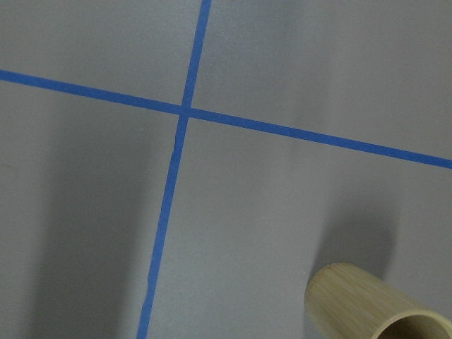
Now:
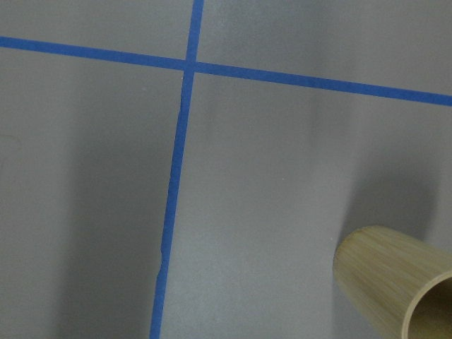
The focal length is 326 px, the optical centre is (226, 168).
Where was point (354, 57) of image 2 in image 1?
[329, 113]
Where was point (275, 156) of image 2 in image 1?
[257, 196]
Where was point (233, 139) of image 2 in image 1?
[220, 179]
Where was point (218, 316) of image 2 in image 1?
out of view
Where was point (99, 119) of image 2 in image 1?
[97, 154]
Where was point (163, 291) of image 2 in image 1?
[147, 319]
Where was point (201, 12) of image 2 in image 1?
[198, 64]
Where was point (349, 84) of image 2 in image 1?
[324, 136]
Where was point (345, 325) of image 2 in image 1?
out of view
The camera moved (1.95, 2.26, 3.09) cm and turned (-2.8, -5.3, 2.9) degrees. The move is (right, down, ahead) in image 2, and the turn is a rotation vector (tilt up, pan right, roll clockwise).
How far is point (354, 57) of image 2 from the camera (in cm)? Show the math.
In image 1: (329, 113)
Lens distortion: small
With the camera's turn undone = (329, 113) rotated by (2.8, 5.3, -2.9) degrees = (361, 88)
Parallax in y = 88 - 57 = 31 px
Pixels from centre = 88 - 168 = -80 px
Depth = (focal length · move down - pixels from centre · move ahead) / parallax = (326 · 2.26 - (-80) · 3.09) / 31 = (736.76 - (-247.2)) / 31 = 983.96 / 31 = 31.7 cm
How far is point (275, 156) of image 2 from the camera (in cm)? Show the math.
In image 1: (257, 196)
Lens distortion: small
With the camera's turn undone = (257, 196) rotated by (2.8, 5.3, -2.9) degrees = (289, 178)
Parallax in y = 178 - 156 = 22 px
Pixels from centre = 178 - 168 = 10 px
Depth = (focal length · move down - pixels from centre · move ahead) / parallax = (326 · 2.26 - 10 · 3.09) / 22 = (736.76 - 30.9) / 22 = 705.86 / 22 = 32.1 cm
